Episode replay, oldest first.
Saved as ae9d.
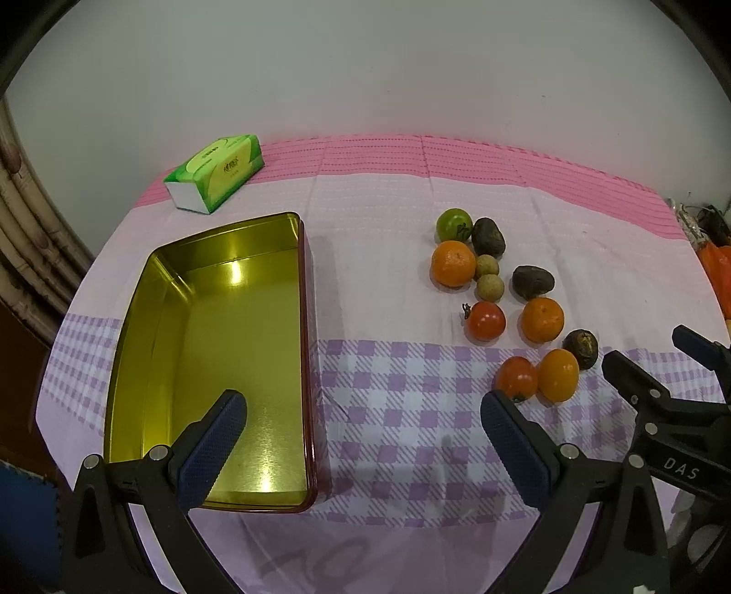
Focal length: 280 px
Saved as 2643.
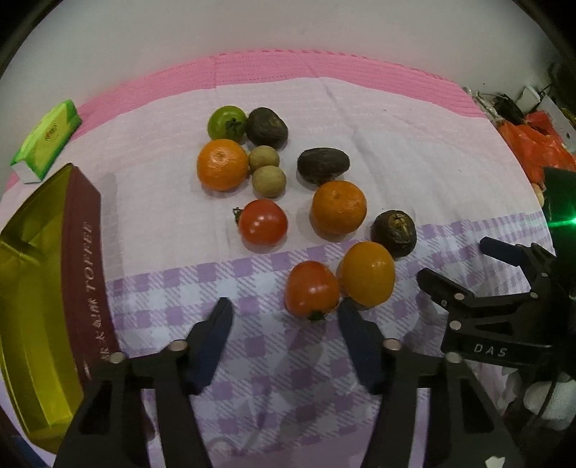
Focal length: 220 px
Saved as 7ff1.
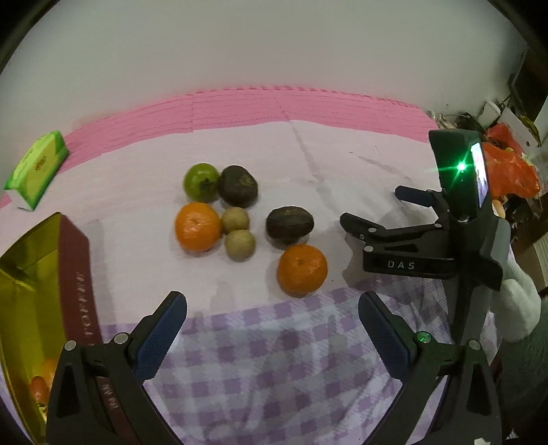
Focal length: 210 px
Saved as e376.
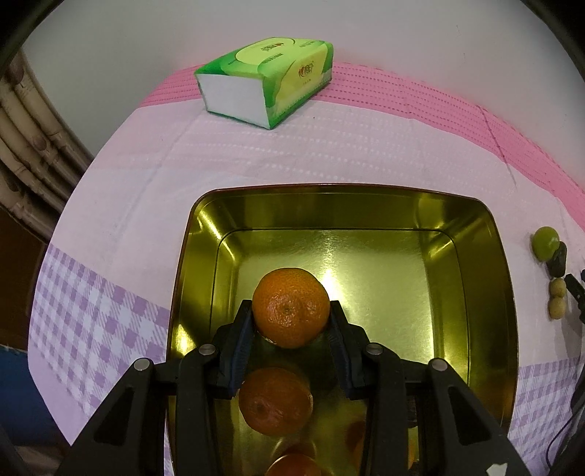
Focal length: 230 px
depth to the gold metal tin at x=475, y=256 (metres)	0.112
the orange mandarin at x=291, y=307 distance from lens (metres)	0.101
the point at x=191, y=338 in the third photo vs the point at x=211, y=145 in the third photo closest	point at x=191, y=338 in the third photo
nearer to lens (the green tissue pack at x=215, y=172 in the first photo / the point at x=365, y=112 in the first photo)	green tissue pack at x=215, y=172 in the first photo
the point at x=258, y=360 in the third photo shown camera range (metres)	0.141
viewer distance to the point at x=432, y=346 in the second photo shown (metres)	0.132
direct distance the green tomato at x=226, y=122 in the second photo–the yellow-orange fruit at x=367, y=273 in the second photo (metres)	0.159
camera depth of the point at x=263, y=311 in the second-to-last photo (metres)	0.161
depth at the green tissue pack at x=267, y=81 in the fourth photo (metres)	0.148
